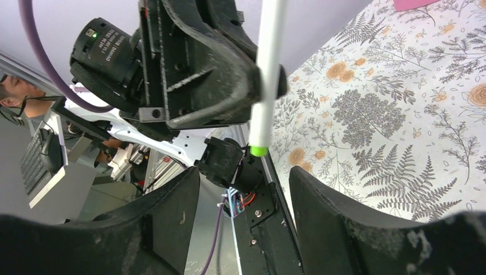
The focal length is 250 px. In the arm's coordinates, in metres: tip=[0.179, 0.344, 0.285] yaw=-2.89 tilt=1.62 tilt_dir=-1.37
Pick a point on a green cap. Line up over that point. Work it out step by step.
Green cap: at (257, 151)
Where the gripper would land: (405, 271)
Offset right in the image: about 0.024 m (as if seen from straight overhead; perspective puts the point's pixel left of the landing spot)
Offset up in the image: about -0.009 m (as if seen from straight overhead; perspective puts the point's pixel above the landing spot)
Image right, in the arm's axes = (cos(yaw), sin(yaw)) = (cos(-2.89), sin(-2.89)) = (-0.969, -0.249)
Image up, in the arm's axes = (-sin(yaw), cos(yaw)) = (0.249, -0.969)
Move = offset right * image right + offset up * image up = 0.024 * (-0.969, -0.249) + (-0.009) * (0.249, -0.969) = (-0.025, 0.003) m
New position = tip + move = (0.179, 0.344) + (-0.025, 0.003) = (0.154, 0.347) m
Length of the move = sqrt((-0.025)^2 + 0.003^2) = 0.025 m
Already lined up (within 0.02 m)? 0.025 >= 0.02, so no
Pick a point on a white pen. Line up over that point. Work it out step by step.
White pen: at (257, 130)
Where the gripper would land: (405, 271)
Offset right in the image: about 0.032 m (as if seen from straight overhead; perspective puts the point's pixel left of the landing spot)
Offset up in the image: about -0.006 m (as if seen from straight overhead; perspective puts the point's pixel above the landing spot)
Image right, in the arm's axes = (cos(yaw), sin(yaw)) = (cos(-2.89), sin(-2.89)) = (-0.969, -0.249)
Image up, in the arm's axes = (-sin(yaw), cos(yaw)) = (0.249, -0.969)
Move = offset right * image right + offset up * image up = 0.032 * (-0.969, -0.249) + (-0.006) * (0.249, -0.969) = (-0.033, -0.002) m
New position = tip + move = (0.179, 0.344) + (-0.033, -0.002) = (0.146, 0.342) m
Length of the move = sqrt((-0.033)^2 + (-0.002)^2) = 0.033 m
Already lined up (within 0.02 m)? 0.033 >= 0.02, so no
